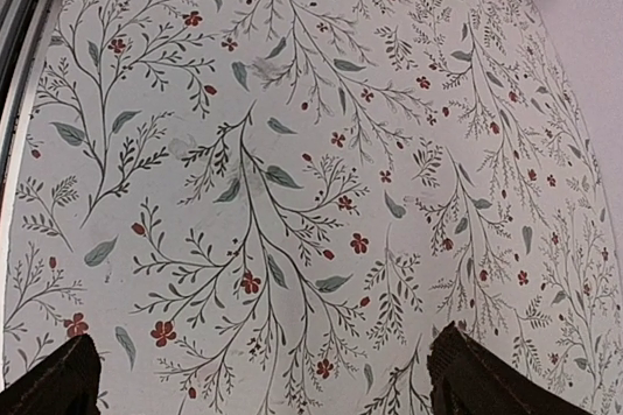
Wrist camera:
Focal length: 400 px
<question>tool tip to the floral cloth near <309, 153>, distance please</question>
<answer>25.1 cm away.</answer>
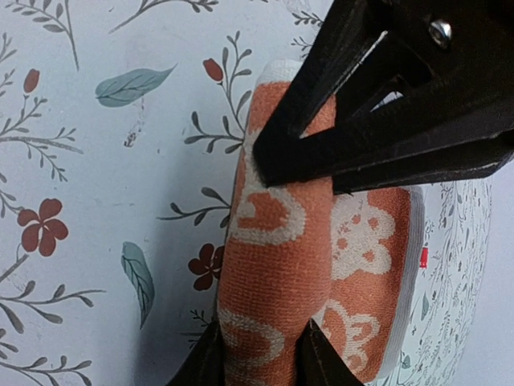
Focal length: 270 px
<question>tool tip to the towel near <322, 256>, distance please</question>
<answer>4.0 cm away.</answer>
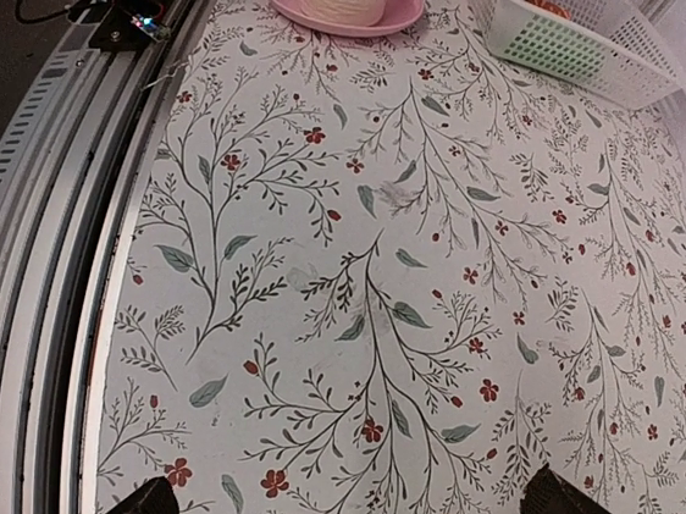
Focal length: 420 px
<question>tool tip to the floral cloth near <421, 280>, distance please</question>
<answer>23.8 cm away.</answer>
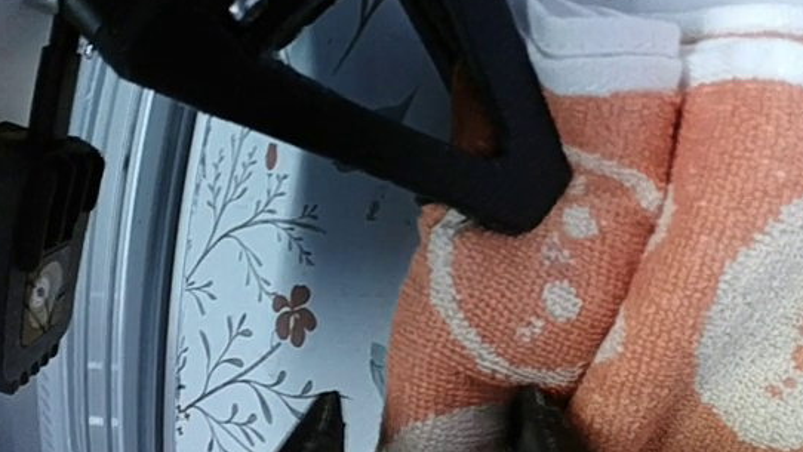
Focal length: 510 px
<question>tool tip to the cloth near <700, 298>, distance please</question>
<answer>5.7 cm away.</answer>
